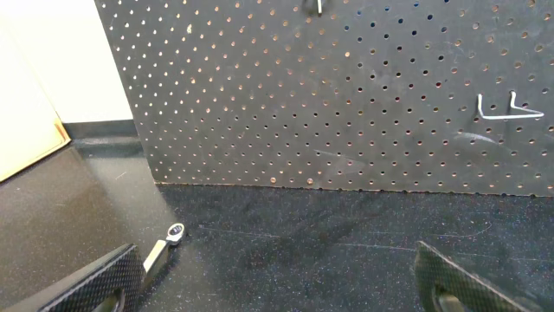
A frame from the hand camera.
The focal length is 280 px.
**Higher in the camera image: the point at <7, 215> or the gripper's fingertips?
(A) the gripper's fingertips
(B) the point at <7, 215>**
B

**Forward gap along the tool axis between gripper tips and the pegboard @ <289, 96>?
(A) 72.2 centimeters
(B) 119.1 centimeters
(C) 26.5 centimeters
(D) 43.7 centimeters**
C

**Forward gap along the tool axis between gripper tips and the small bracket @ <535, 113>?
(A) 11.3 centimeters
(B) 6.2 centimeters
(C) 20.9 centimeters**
C

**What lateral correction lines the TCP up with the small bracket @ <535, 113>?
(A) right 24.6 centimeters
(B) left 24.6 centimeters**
A

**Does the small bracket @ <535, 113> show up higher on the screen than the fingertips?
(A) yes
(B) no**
A

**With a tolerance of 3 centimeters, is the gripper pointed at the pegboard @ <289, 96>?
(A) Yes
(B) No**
A

